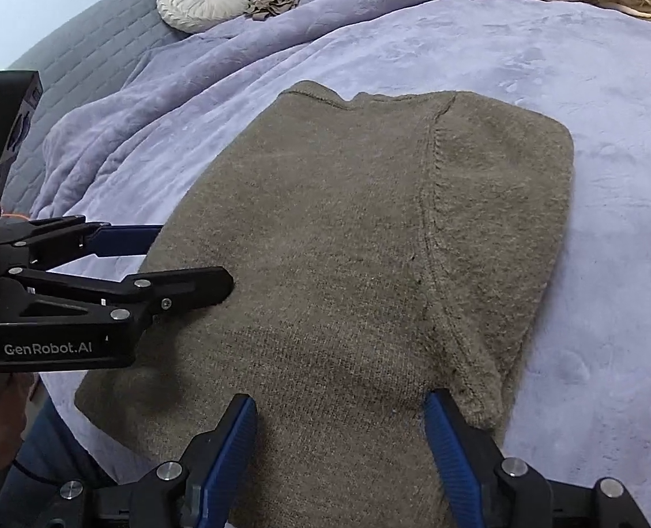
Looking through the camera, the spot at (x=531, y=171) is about 139 mm away.
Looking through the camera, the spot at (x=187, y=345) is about 145 mm away.
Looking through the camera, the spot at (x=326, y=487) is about 99 mm away.
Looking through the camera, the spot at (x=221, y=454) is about 78 mm away.
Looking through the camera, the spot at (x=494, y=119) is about 164 mm away.
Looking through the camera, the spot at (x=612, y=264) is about 116 mm away.
